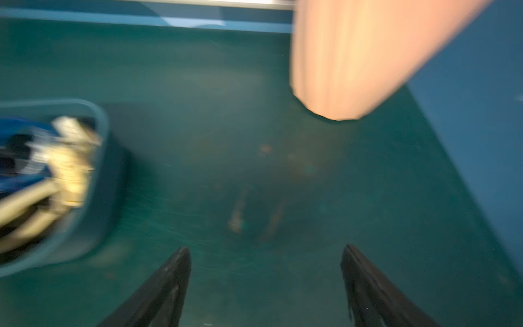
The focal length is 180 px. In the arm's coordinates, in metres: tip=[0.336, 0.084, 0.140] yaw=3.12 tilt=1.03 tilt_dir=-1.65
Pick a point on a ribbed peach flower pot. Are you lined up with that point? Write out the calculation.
Ribbed peach flower pot: pixel (354, 56)
Spot straight below the gripper: (251, 273)
Error right in the picture ≈ 0.097 m
Error up in the picture ≈ 0.180 m
Picture right, in the arm's axes = (cos(yaw), sin(yaw)) = (cos(3.12), sin(3.12)) = (-1.000, 0.022)
Picture up, in the arm's axes = (-sin(yaw), cos(yaw)) = (-0.022, -1.000)
Move = error right × picture right + error up × picture up = 0.097 × (-1.000, 0.022) + 0.180 × (-0.022, -1.000) = (-0.101, -0.178) m
Goal = tip + move = (0.336, 0.084) + (-0.101, -0.178) = (0.235, -0.094) m
Length of the move = √((-0.101)² + (-0.178)²) = 0.205 m
Lined up (within 0.02 m)? 0.205 ≥ 0.02, so no
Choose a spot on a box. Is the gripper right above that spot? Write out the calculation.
Box: pixel (105, 169)
Spot straight below the gripper: (251, 273)
Error right in the picture ≈ -0.157 m
Error up in the picture ≈ 0.083 m
Picture right, in the arm's axes = (cos(yaw), sin(yaw)) = (cos(3.12), sin(3.12)) = (-1.000, 0.022)
Picture up, in the arm's axes = (-sin(yaw), cos(yaw)) = (-0.022, -1.000)
Move = error right × picture right + error up × picture up = -0.157 × (-1.000, 0.022) + 0.083 × (-0.022, -1.000) = (0.155, -0.086) m
Goal = tip + move = (0.336, 0.084) + (0.155, -0.086) = (0.491, -0.002) m
Length of the move = √(0.155² + (-0.086)²) = 0.177 m
Lined up (within 0.02 m)? 0.177 ≥ 0.02, so no
